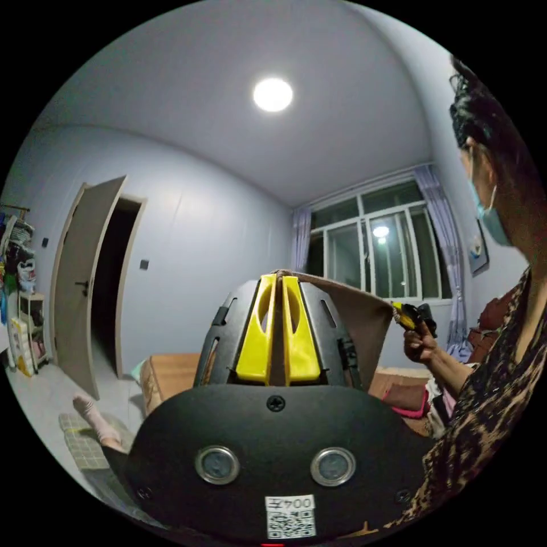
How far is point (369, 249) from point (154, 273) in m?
3.721

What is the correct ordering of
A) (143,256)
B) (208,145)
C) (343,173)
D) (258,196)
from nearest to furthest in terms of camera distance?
(143,256) < (208,145) < (343,173) < (258,196)

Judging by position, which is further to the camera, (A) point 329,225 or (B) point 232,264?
(A) point 329,225

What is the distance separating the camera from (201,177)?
96.26 inches

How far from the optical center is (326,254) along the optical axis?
135.80 inches

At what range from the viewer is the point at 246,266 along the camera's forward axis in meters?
2.994

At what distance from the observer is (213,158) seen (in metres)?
2.545

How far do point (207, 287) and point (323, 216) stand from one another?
309.1cm

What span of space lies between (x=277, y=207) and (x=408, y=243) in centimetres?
300.8

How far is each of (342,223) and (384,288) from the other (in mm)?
1670

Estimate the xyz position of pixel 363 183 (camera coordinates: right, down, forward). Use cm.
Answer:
(194.5, -207.9, 287.1)

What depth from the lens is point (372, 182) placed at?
2.748 meters

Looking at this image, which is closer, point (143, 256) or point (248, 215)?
point (143, 256)

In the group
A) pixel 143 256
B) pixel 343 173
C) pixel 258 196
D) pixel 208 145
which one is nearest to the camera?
pixel 143 256

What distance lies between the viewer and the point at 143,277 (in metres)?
1.802

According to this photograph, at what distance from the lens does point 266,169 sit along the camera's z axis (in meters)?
2.878

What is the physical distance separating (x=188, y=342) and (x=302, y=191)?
3877 millimetres

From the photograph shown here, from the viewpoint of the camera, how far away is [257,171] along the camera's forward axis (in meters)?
2.939

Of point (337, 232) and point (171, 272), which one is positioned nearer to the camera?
point (171, 272)

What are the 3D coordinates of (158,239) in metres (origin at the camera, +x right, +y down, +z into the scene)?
(-1.729, -0.569, 1.964)

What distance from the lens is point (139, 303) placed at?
5.703 feet

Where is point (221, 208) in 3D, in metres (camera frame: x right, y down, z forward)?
(-0.989, -1.276, 2.703)

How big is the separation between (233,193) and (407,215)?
344.1 cm
